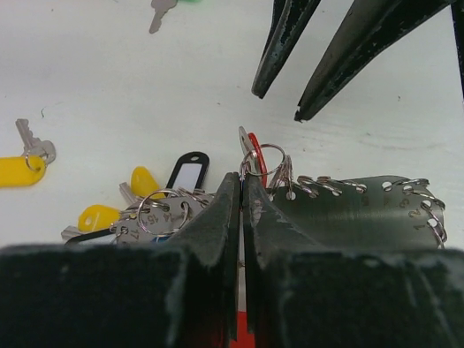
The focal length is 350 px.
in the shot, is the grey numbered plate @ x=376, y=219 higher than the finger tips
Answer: No.
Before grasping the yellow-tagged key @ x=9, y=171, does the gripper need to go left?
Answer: Yes.
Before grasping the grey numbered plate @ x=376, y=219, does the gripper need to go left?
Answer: No.
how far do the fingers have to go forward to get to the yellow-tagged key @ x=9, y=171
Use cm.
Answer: 5 centimetres.
